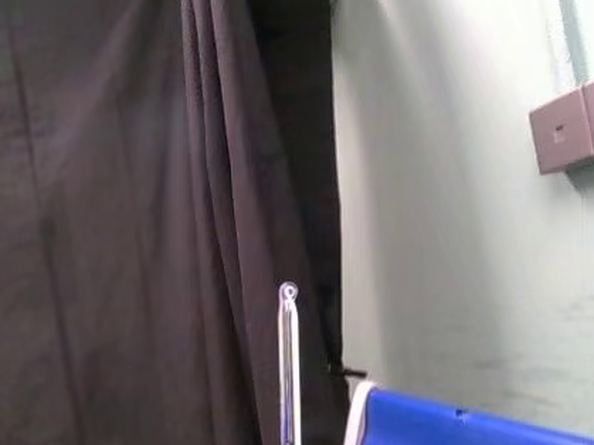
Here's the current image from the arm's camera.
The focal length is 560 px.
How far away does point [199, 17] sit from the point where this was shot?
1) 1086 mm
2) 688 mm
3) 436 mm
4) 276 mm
1
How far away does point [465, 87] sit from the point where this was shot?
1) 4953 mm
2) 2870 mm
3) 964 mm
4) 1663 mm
3
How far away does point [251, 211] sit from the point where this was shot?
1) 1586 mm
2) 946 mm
2
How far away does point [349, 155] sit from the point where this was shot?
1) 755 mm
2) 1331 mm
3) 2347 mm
2
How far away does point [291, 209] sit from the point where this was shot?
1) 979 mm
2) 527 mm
1
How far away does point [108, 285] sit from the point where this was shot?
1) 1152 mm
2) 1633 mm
1
